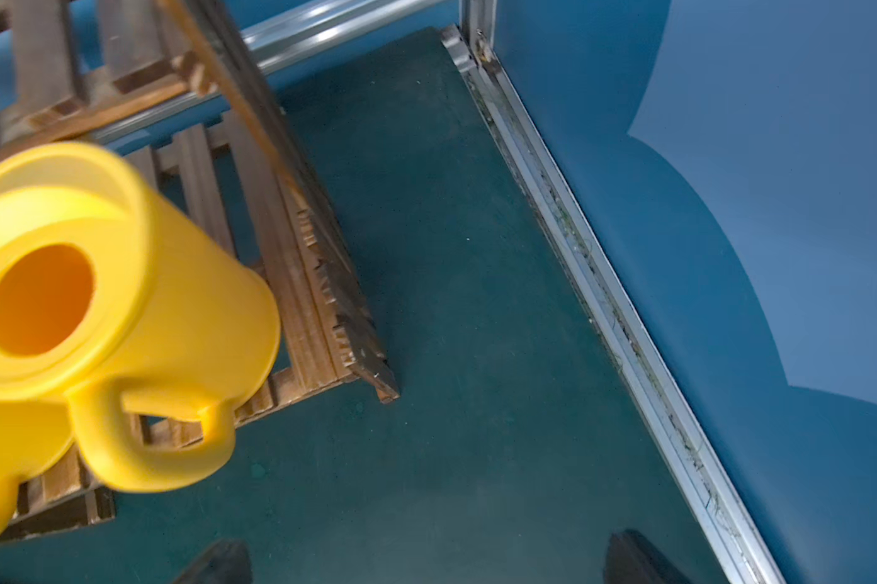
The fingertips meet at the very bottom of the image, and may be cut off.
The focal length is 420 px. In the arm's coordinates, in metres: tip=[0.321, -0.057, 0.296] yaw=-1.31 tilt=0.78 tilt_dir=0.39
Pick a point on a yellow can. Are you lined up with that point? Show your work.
Yellow can: pixel (169, 325)
Going straight down, the gripper lands at: (452, 509)
Gap right in the image ≈ -0.103 m
Gap up in the image ≈ 0.072 m
Image right, in the arm's axes = (cos(yaw), sin(yaw)) = (cos(-1.31), sin(-1.31)) = (0.258, -0.966)
Image up, in the arm's axes = (-sin(yaw), cos(yaw)) = (0.966, 0.258)
Move = gap right × image right + gap up × image up = -0.103 × (0.258, -0.966) + 0.072 × (0.966, 0.258) = (0.043, 0.118) m
New position = tip + move = (0.321, -0.057) + (0.043, 0.118) = (0.364, 0.061) m
Length of the move = √(0.043² + 0.118²) = 0.126 m
Lined up (within 0.02 m)? 0.126 ≥ 0.02, so no
